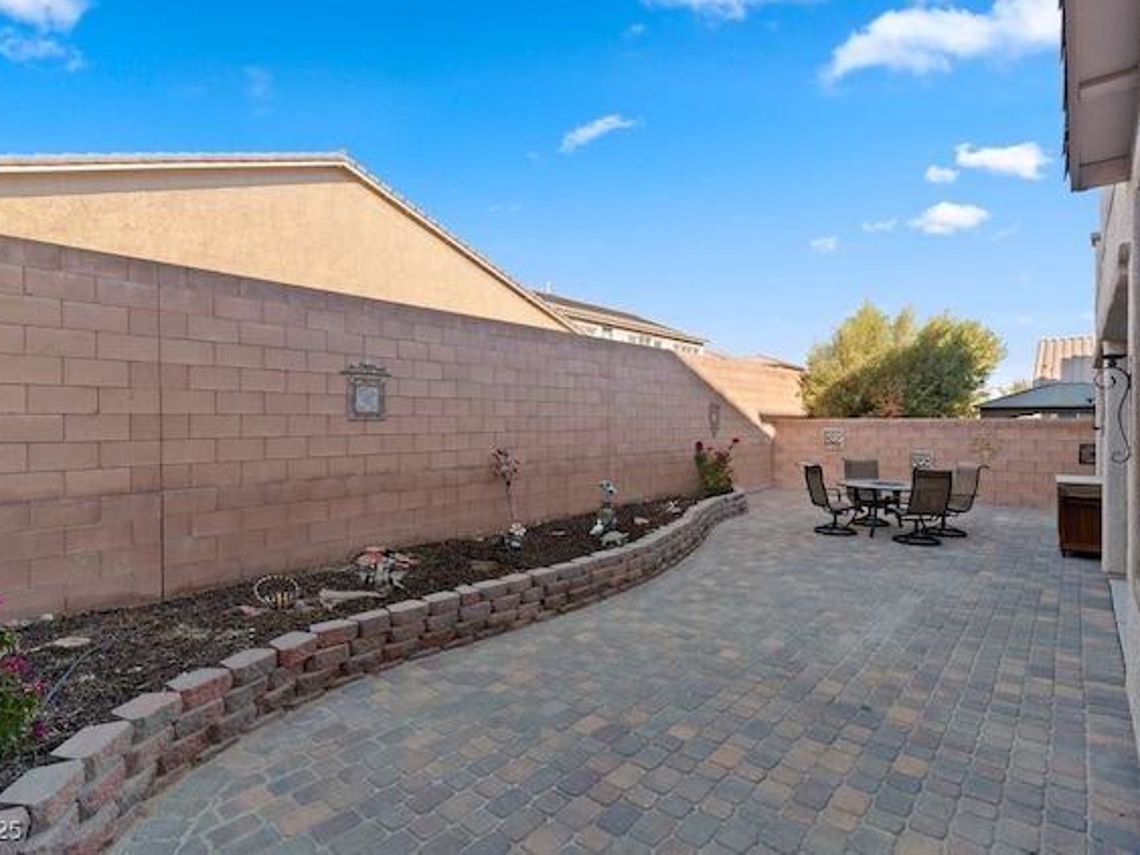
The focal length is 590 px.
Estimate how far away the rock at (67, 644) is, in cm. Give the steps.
Opposite edges: (48, 643), (91, 641)
Actual size ≈ 25.9 cm
Apparent size = √((91 - 48)² + (643 - 641)²) = 43 px
Distance from the camera = focal length × actual size / apparent size = 590 × 25.9 / 43 = 355.4 cm
